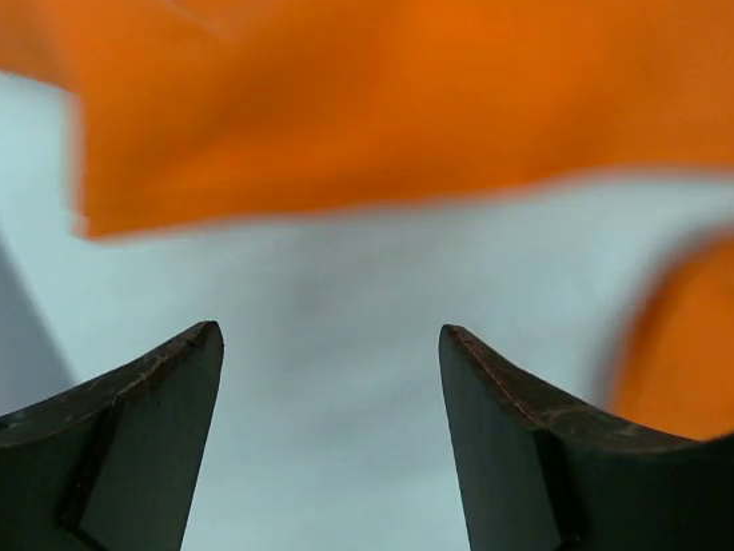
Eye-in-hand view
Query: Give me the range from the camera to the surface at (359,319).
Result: 224 mm
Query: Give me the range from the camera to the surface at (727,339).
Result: 178 mm
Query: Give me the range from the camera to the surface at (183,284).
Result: 246 mm
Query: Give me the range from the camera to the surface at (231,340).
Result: 245 mm
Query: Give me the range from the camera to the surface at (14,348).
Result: 301 mm
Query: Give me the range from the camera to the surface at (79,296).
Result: 266 mm
